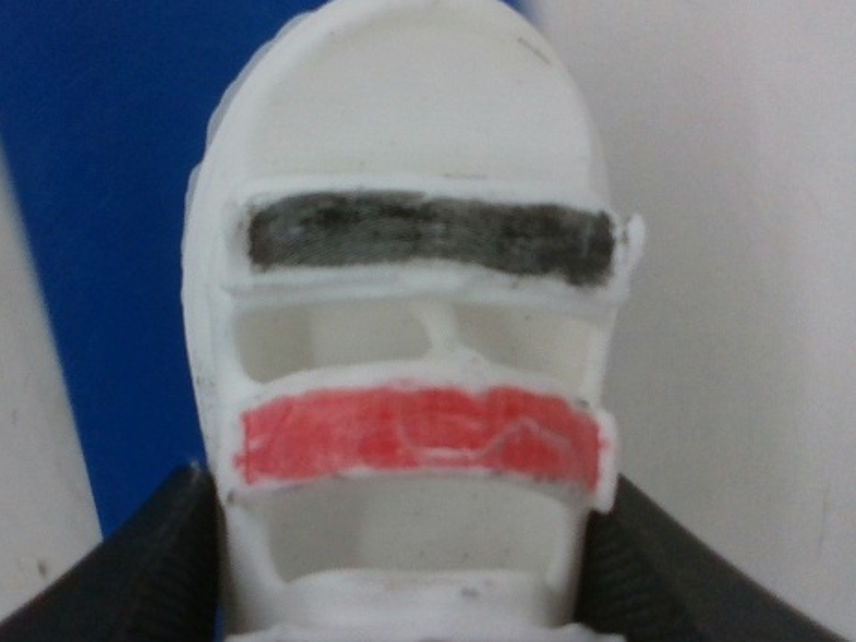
Input: What's the straight-line gap from fingertip to the shoe at pixel (410, 261)?
Output: 5 cm
